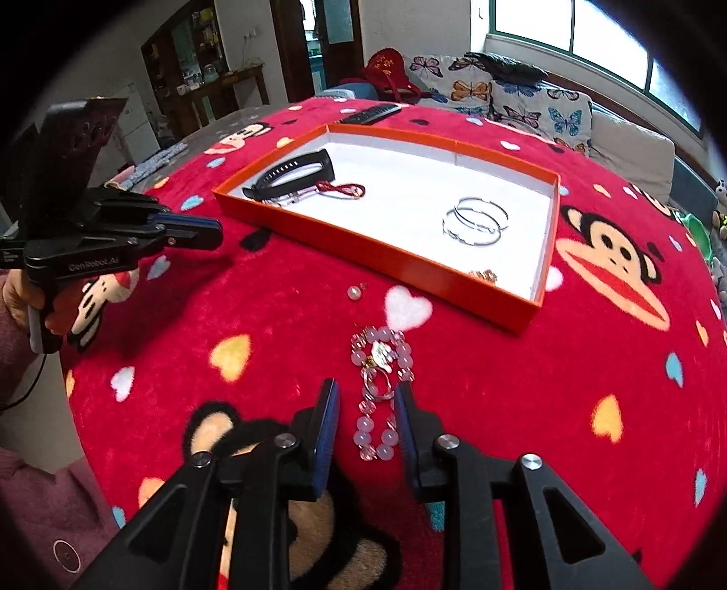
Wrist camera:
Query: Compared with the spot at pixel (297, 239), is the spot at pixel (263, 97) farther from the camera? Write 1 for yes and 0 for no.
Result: 1
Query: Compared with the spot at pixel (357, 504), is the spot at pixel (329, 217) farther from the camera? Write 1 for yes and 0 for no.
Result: 1
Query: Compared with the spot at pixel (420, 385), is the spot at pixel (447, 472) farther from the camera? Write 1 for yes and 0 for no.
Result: 0
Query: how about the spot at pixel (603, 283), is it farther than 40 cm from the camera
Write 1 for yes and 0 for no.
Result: 0
